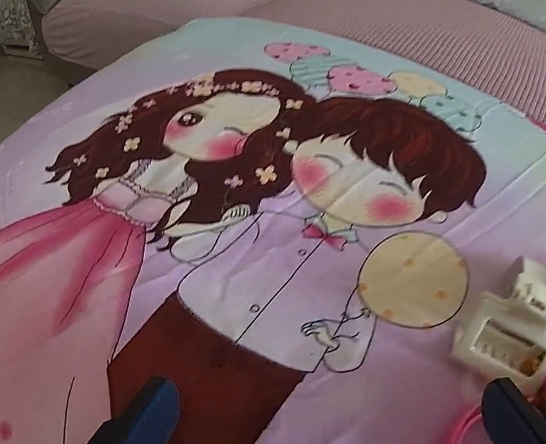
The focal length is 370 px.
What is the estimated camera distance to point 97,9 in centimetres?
71.7

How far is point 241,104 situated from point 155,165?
0.277 ft

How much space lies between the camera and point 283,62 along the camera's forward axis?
13.29 inches

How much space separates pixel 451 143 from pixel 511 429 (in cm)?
23.4

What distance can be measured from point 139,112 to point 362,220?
0.205 metres

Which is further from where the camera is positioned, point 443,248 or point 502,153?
point 502,153

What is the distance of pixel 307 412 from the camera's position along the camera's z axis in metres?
0.149

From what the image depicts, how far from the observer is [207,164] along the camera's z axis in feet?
0.818

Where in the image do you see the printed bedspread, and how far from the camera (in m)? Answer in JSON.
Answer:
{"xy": [221, 319], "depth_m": 0.179}

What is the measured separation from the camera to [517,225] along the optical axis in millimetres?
211

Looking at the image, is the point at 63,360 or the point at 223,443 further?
the point at 63,360

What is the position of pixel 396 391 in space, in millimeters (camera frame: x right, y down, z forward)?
(56, 78, 152)

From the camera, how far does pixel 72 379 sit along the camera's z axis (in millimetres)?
157

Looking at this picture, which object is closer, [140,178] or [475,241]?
[475,241]

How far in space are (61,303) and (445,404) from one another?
0.689ft

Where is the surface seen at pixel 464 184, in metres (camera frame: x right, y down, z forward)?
(0.131, -0.029, 0.232)

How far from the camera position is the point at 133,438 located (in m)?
0.078

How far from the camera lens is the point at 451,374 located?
0.510 ft
